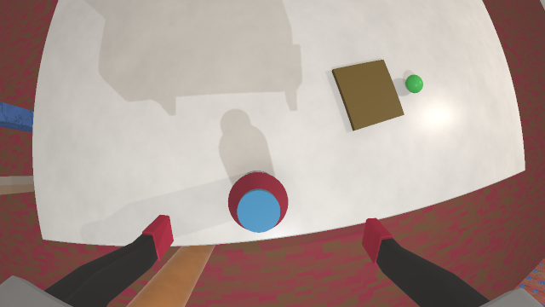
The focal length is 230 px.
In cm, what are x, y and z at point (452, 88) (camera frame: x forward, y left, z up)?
(32.7, -32.7, 11.8)

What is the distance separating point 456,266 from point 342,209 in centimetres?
129.8

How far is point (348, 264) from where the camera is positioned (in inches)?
35.66

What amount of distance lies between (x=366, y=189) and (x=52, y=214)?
0.51 metres

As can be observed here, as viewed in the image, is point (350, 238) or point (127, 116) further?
point (350, 238)

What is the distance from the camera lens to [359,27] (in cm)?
31.9

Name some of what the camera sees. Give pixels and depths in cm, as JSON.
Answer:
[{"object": "tile", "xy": [368, 93], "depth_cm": 30.5}, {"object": "bottle", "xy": [258, 202], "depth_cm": 15.9}, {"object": "ball", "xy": [414, 83], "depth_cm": 29.3}]

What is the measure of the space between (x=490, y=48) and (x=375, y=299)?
1107 millimetres

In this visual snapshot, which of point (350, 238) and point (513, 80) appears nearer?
point (350, 238)

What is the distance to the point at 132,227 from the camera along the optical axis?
0.28m

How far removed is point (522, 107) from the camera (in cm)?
106.6

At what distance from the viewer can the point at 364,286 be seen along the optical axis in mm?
905

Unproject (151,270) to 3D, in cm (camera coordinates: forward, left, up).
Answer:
(84.3, 53.0, -51.1)

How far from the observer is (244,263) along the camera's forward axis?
87.6cm

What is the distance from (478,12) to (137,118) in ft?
2.55

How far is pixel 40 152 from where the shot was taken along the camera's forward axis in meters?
0.27

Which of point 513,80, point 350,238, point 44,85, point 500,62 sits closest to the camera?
point 44,85

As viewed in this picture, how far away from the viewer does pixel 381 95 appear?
0.31 meters
